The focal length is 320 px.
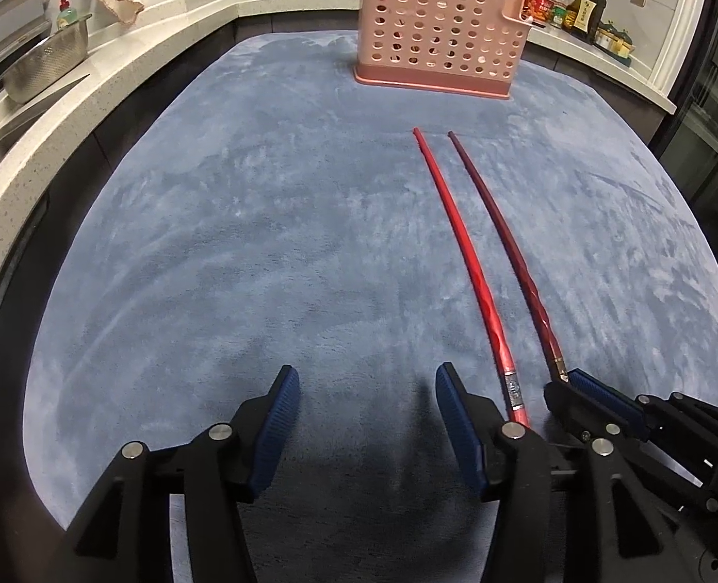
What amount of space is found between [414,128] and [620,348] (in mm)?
232

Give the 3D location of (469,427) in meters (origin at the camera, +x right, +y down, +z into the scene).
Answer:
(0.031, 0.039, 0.080)

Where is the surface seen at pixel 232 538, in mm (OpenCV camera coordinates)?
(-24, 47, 43)

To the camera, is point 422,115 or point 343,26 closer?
point 422,115

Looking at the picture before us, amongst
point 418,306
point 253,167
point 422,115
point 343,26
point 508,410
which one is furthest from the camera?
point 343,26

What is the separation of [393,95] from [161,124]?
245 millimetres

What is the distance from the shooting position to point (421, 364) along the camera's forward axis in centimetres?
14.8

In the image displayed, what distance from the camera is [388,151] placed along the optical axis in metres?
0.22

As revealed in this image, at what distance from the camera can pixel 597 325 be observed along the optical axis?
160 mm

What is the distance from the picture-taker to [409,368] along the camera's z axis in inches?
5.78

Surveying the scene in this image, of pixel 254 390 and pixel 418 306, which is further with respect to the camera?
pixel 418 306

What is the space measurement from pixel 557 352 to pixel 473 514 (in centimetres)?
9.6

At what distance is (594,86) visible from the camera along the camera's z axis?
0.57m

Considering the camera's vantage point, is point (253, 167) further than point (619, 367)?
Yes

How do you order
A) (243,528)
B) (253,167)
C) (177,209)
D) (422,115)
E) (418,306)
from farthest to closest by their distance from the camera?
(422,115) → (253,167) → (177,209) → (418,306) → (243,528)

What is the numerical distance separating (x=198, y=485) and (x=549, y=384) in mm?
157

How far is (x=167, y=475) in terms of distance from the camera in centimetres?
6.2

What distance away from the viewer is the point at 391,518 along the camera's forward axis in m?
0.11

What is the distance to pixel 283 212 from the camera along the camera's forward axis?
191 mm

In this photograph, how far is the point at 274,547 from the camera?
0.10 meters

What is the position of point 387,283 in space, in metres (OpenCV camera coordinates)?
(0.015, -0.004, 0.169)

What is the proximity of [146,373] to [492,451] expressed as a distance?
0.531ft

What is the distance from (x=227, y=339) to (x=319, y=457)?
0.07m
